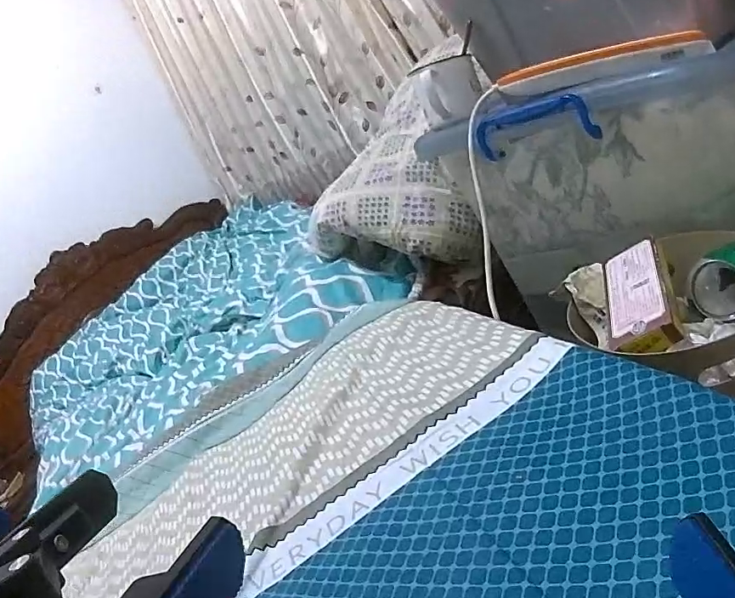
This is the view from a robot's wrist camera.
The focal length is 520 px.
> What distance separates the crushed green drink can at pixel column 725, row 273 from the pink rectangular carton at pixel column 636, row 290?
~7.8 cm
> From where this photo was taken, how far away is the crushed green drink can at pixel column 725, row 273?
~35.0 cm
> How far is point column 148, row 385 from me, looking through this camera?
~126.6 cm
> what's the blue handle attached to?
The blue handle is on the side of the translucent plastic storage bin.
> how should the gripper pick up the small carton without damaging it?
Grip opposite sides lightly; don't crush it.
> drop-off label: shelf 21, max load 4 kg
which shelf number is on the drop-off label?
Shelf 21
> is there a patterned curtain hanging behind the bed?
Yes, there is.
